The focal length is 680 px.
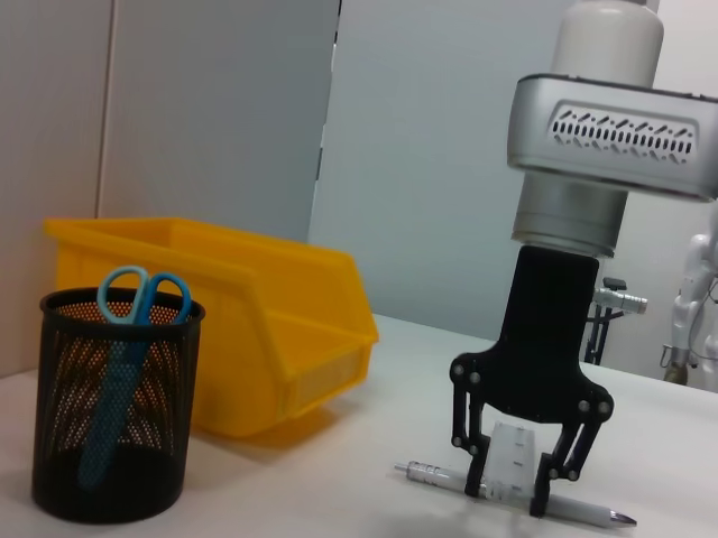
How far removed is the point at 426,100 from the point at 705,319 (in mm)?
1633

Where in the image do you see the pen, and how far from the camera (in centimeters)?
[582, 510], 41.7 centimeters

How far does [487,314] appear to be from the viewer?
0.918 meters

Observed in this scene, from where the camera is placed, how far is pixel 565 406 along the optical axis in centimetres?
36.5

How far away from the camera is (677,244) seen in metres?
2.413

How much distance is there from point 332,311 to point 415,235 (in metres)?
0.400

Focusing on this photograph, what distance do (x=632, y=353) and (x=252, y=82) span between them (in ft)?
7.035

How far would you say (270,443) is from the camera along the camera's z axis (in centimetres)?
46.6

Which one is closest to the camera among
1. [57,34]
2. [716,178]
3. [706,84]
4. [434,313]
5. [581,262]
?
[716,178]

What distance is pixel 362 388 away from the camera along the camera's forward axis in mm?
605

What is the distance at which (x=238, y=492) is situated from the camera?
396mm

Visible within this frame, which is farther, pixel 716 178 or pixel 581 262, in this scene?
pixel 581 262

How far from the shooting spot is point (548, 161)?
31.8 cm

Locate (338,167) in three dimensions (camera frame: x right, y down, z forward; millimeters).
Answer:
(-18, -143, 936)

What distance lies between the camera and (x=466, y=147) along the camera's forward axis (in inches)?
35.34

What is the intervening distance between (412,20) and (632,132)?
640 mm

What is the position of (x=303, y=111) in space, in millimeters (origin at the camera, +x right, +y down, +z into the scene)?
(-61, -203, 869)

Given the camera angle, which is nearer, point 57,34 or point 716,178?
point 716,178
